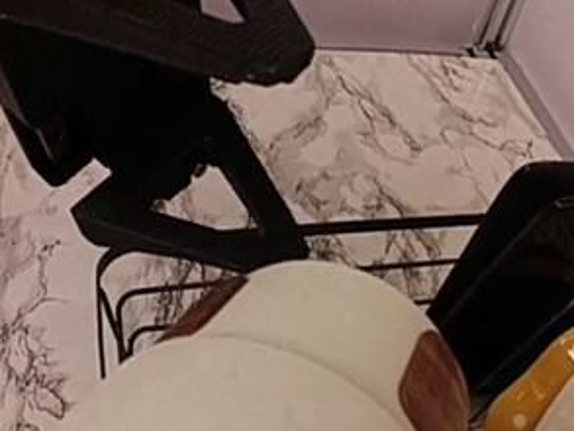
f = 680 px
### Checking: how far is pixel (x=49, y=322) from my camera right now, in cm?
44.5 cm

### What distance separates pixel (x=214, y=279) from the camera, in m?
0.489 m

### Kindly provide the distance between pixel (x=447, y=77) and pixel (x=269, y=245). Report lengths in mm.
566 mm

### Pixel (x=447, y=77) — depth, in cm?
71.7 cm

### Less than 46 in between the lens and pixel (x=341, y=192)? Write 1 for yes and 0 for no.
1

